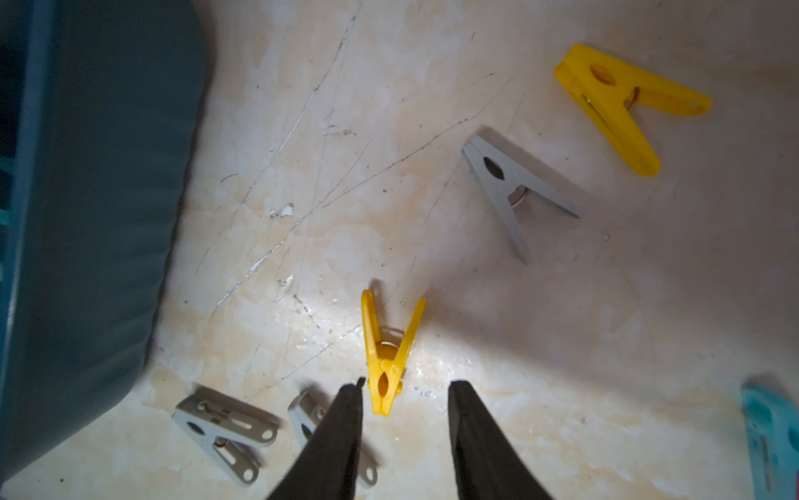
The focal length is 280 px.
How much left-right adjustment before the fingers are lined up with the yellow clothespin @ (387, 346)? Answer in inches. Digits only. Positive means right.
-0.5
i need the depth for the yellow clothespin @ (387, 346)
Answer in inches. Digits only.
5.4
